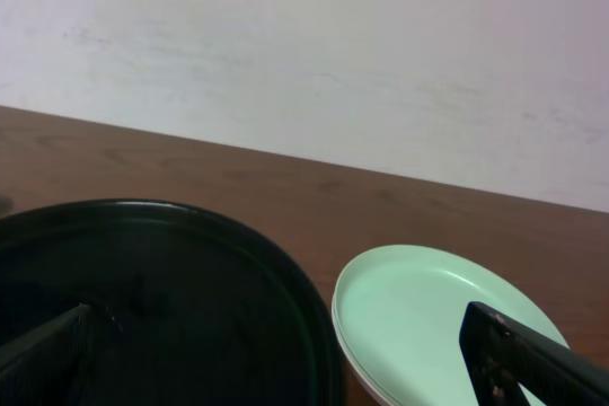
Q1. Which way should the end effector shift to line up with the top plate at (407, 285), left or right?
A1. Right

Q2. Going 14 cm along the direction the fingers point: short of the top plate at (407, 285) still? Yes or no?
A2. Yes

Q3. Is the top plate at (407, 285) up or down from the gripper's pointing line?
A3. Down

